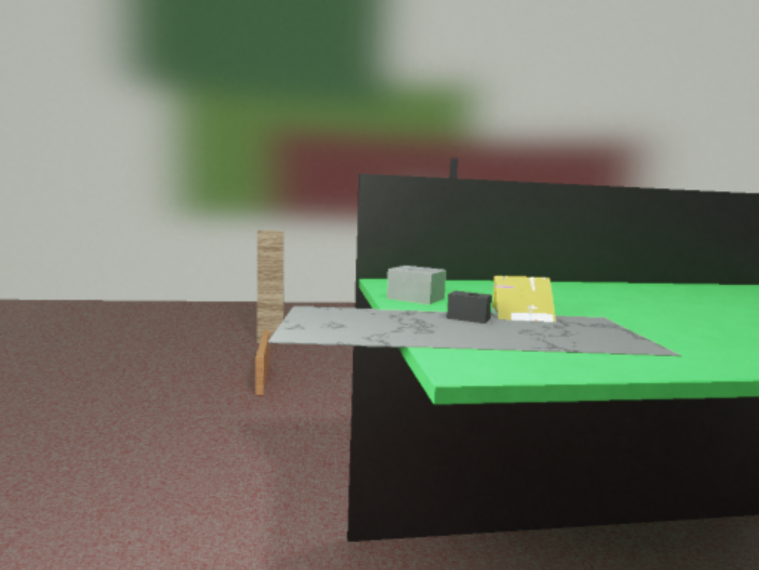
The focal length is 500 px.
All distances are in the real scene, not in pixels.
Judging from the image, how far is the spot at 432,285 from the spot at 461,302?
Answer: 0.170 m
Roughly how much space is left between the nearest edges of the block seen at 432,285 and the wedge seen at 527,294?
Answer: 0.148 m
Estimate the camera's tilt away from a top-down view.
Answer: 80 deg
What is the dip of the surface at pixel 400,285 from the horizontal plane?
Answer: 90 deg
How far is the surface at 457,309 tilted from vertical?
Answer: 0 deg
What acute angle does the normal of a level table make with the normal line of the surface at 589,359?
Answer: 1 deg
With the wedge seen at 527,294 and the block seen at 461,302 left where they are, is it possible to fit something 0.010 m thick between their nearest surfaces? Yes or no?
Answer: yes
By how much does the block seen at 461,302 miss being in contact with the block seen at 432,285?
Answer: 0.108 m
